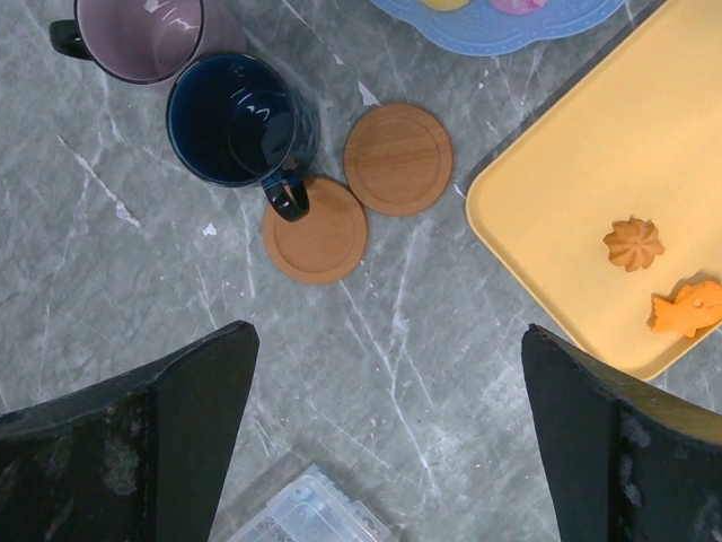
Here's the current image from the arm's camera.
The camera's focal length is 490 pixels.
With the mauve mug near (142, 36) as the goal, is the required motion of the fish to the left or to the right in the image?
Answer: Left.
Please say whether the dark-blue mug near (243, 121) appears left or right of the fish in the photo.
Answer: Left.
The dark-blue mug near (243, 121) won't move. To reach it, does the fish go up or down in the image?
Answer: Up.
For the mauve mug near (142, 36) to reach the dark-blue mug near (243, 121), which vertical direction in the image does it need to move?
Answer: Down.
